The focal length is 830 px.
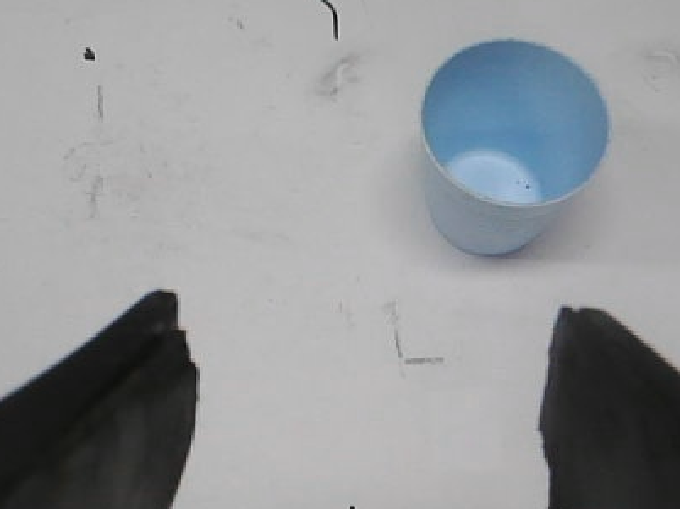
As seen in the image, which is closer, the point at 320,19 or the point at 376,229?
the point at 376,229

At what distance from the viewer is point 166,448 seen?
106 mm

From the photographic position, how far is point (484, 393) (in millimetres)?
364

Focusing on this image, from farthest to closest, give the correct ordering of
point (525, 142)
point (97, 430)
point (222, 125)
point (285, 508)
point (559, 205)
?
1. point (222, 125)
2. point (525, 142)
3. point (285, 508)
4. point (559, 205)
5. point (97, 430)

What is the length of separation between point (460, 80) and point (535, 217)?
0.228 ft

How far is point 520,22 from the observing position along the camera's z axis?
1.418ft

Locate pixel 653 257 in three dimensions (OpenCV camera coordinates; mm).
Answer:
(147, 2, 384)

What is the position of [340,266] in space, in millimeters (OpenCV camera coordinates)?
(0, 5, 386)

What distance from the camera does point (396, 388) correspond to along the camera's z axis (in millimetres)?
365

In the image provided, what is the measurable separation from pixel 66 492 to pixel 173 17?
1.269 feet

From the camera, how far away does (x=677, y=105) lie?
0.412 metres

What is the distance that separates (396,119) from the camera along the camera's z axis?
1.354 feet

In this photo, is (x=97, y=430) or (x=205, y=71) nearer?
(x=97, y=430)

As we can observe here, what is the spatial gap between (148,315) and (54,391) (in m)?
0.022

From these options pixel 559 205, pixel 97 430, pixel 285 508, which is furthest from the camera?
pixel 285 508

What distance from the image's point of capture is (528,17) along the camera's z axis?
43.3cm

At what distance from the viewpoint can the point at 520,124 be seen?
375mm

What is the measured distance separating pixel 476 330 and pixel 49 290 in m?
0.191

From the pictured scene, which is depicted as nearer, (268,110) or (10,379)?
(10,379)

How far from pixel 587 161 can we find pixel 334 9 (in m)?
0.174

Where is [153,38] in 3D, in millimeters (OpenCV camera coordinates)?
(-98, -113, 431)

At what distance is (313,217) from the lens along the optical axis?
1.293 feet

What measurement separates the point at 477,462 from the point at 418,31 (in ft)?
0.718
